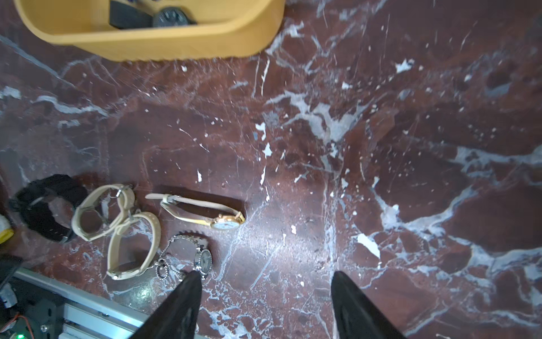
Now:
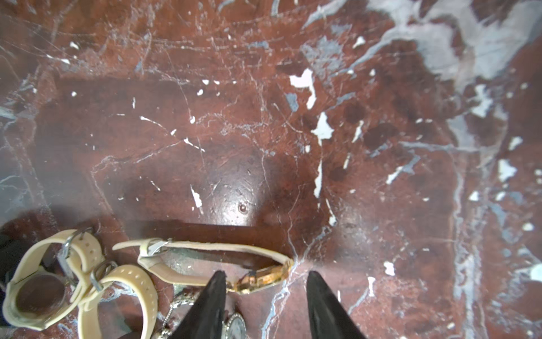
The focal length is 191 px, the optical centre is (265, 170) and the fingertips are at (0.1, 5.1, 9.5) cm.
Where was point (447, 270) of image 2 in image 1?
[321, 233]
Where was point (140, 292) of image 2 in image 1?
[153, 227]
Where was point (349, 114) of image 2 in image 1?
[279, 146]
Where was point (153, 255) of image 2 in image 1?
[169, 203]
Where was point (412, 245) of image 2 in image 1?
[304, 217]
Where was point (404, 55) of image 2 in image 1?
[303, 125]
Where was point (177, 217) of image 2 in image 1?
[186, 186]
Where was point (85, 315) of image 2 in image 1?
[115, 237]
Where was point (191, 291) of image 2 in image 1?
[184, 234]
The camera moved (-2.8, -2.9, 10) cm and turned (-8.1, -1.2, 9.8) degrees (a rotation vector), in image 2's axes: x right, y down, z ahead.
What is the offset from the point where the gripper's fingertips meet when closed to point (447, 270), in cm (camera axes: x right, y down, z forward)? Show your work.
Match in image 1: (321, 233)
Lens distortion: small
Corrected for the turn = (321, 233) rotated by (8.1, 1.2, -9.8) degrees = (331, 194)
Shift in x = 331 - 447 = -116 px
Pixels from centre = 331 - 265 = 66 px
Depth = (focal length × move right - pixels from centre × move ahead) / shift = (191 × (-2.8) - 66 × 10) / (-116) = (-534.8 - 660) / (-116) = -1194.8 / (-116) = 10.3 cm
Right of the camera ≈ 9.9 cm
Down from the camera ≈ 5.0 cm
Offset = (right, down, depth) - fingertips = (9.9, 5.0, 10.3) - (0.1, 5.1, 9.5) = (9.8, -0.1, 0.8) cm
Between the fingers? no
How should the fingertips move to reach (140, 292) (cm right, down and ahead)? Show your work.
Match in image 1: (153, 227)
Lens distortion: small
Corrected for the turn = (153, 227) rotated by (8.1, 1.2, -9.8) degrees = (171, 215)
Shift in y = 215 - 292 = -77 px
Pixels from centre = 215 - 170 = 45 px
Depth = (focal length × move down - pixels from centre × move ahead) / shift = (191 × (-2.9) - 45 × 10) / (-77) = (-553.9 - 450) / (-77) = -1003.9 / (-77) = 13.0 cm
Right of the camera ≈ -8.5 cm
Down from the camera ≈ 7.7 cm
Offset = (right, down, depth) - fingertips = (-8.5, 7.7, 13.0) - (0.1, 5.1, 9.5) = (-8.6, 2.6, 3.5) cm
Between the fingers? no
